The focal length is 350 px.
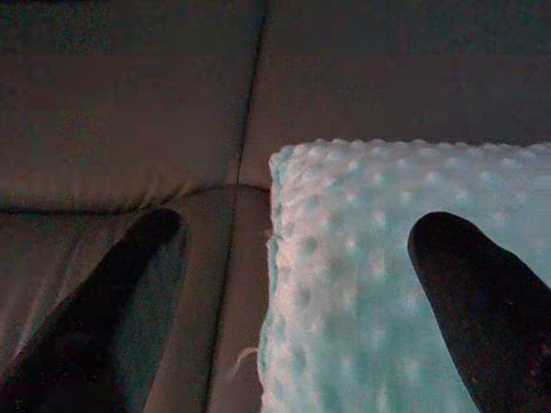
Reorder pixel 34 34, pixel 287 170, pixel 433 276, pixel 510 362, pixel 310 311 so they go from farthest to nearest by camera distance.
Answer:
pixel 34 34 > pixel 287 170 > pixel 310 311 > pixel 433 276 > pixel 510 362

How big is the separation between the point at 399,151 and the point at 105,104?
0.891 ft

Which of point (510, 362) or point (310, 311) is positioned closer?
point (510, 362)

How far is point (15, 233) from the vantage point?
30.5cm

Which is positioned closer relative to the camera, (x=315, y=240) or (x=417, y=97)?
(x=315, y=240)

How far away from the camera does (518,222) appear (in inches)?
5.80

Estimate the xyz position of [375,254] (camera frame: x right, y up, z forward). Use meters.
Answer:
(0.043, -0.022, 0.151)

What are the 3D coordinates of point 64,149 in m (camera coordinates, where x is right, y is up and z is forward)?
(-0.193, 0.050, 0.311)

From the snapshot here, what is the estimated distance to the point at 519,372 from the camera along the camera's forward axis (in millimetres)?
61

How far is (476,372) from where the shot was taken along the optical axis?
7.2 centimetres

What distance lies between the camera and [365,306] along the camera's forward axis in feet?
0.46

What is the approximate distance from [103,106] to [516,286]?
1.142 feet

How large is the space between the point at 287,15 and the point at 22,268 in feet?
1.11

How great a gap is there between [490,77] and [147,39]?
12.61 inches

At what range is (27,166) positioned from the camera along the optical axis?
1.011 feet

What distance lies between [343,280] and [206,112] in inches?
8.71

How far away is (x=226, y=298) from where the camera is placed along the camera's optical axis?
253 millimetres

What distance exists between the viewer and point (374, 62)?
1.014 ft

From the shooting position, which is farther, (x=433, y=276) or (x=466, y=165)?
(x=466, y=165)

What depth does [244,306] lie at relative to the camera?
9.81 inches

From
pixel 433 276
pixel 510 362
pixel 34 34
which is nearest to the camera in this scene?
pixel 510 362

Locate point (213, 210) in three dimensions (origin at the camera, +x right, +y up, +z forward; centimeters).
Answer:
(-5.2, -0.5, 28.2)
